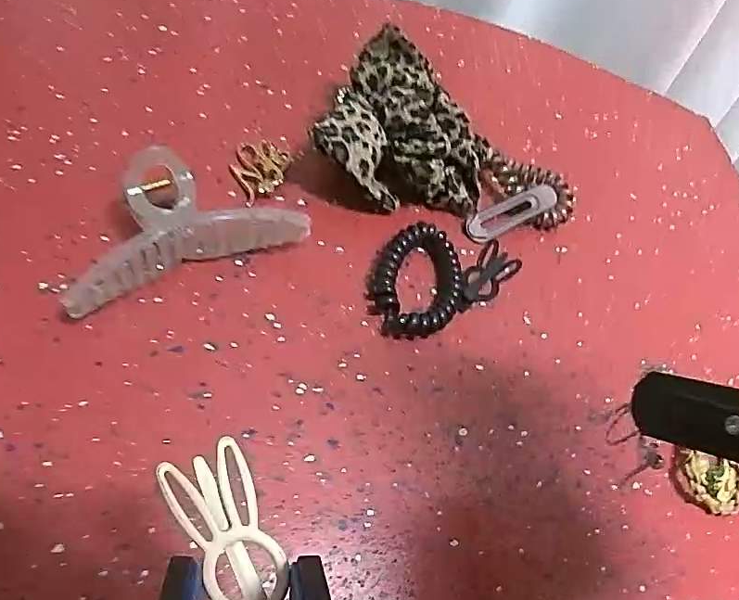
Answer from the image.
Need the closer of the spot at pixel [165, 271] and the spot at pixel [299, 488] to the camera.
the spot at pixel [299, 488]
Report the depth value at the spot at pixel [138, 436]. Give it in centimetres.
~19.5 centimeters
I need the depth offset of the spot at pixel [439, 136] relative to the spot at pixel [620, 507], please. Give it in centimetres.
~3.7 centimeters
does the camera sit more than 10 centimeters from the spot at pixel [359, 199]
yep
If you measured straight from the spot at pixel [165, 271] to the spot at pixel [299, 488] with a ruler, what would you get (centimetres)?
~10.7 centimeters
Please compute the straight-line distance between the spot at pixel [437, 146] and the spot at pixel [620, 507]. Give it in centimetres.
~18.9 centimeters
